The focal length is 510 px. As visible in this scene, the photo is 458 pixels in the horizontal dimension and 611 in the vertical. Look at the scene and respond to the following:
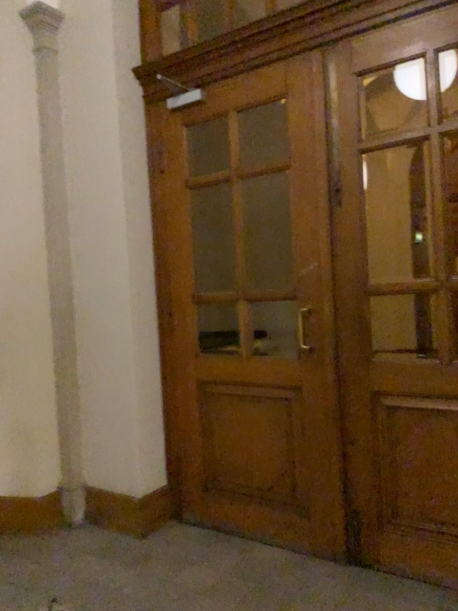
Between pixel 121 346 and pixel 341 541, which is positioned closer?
pixel 341 541

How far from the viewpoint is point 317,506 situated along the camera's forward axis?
2.70 metres

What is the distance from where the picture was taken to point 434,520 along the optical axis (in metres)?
2.41

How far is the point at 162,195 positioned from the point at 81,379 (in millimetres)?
1305

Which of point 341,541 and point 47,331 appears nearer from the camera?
point 341,541

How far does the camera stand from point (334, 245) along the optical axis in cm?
261

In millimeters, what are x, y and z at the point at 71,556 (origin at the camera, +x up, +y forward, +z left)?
(-1433, 2848, 872)

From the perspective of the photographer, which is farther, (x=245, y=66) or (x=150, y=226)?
(x=150, y=226)

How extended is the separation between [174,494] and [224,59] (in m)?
2.60

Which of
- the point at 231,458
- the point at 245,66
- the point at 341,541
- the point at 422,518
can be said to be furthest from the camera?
the point at 231,458

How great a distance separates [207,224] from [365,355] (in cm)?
123

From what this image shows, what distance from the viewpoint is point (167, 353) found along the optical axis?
326cm

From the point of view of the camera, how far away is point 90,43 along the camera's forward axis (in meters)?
3.24

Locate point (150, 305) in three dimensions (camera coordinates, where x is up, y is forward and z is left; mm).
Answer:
(-43, 3268, 497)

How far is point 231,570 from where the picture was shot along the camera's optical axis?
262 cm

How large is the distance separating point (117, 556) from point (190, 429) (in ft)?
2.61

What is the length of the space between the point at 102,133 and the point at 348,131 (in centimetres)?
149

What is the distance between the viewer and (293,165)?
8.81 ft

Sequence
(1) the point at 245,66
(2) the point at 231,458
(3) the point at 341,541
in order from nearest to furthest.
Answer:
(3) the point at 341,541, (1) the point at 245,66, (2) the point at 231,458

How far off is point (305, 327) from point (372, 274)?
453 mm

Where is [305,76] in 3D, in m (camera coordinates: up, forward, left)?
(1.15, 2.64, -0.40)

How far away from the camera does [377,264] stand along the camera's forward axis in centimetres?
251

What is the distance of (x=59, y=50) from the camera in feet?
10.7
